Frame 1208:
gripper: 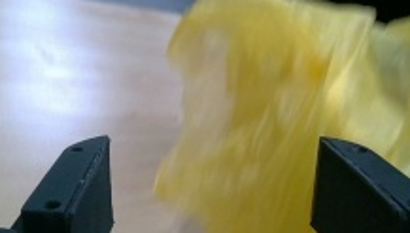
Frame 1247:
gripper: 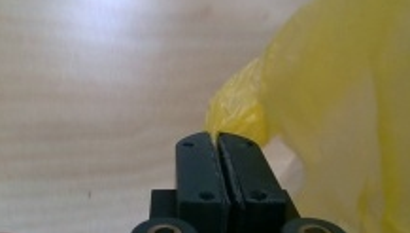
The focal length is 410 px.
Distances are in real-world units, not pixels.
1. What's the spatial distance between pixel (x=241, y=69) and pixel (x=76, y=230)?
13 cm
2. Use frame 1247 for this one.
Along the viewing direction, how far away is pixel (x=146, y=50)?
22 cm
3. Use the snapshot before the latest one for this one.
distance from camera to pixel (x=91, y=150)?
9 cm
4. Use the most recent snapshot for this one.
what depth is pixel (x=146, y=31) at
23 cm
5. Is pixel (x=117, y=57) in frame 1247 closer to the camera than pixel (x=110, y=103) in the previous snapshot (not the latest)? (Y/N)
Y
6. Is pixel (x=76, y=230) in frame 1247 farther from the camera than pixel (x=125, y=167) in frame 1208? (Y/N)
N
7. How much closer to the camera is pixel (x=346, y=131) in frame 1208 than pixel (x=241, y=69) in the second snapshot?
9 cm
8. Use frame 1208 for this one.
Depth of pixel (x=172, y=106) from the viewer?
41 cm
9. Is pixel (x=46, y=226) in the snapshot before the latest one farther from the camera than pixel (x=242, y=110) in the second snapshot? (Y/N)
N
